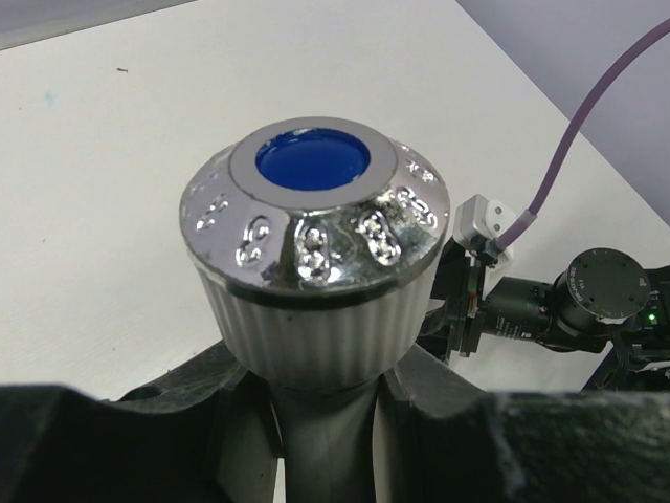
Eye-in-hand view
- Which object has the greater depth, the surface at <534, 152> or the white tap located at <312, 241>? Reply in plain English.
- The surface at <534, 152> is more distant.
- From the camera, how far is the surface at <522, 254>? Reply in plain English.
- About 23.2 inches from the camera.
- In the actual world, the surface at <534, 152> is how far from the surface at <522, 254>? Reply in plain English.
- Approximately 7.4 inches.
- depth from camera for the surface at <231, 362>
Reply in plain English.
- Close to 3.6 inches.
